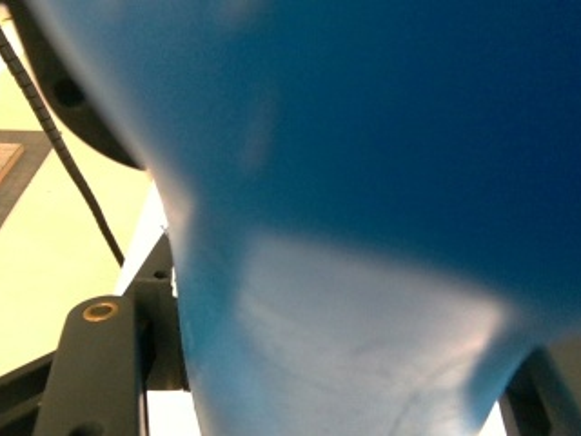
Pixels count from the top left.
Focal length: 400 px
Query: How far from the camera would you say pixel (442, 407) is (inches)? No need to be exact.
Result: Roughly 3 inches from the viewpoint.
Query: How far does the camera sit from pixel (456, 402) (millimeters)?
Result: Depth: 71 millimeters.
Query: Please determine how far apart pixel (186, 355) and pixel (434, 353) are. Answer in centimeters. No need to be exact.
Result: ~5 centimeters
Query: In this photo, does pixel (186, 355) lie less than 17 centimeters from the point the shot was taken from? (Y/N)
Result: Y.
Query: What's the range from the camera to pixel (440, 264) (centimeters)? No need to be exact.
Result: That's 5 centimeters.
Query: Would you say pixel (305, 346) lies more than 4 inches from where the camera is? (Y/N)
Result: N.
